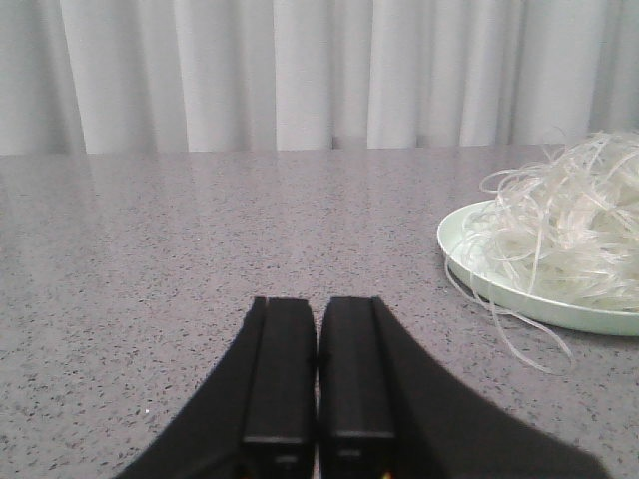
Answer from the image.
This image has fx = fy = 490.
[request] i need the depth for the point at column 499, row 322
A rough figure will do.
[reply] Approx. 0.29 meters
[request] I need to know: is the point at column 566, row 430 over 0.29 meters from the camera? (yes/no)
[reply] No
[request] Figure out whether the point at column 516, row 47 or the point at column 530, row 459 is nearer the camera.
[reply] The point at column 530, row 459
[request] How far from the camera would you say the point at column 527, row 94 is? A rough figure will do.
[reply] Approx. 0.70 meters
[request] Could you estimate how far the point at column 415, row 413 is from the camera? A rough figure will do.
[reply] Approx. 0.07 meters
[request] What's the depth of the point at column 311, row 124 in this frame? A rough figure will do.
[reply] Approx. 0.71 meters
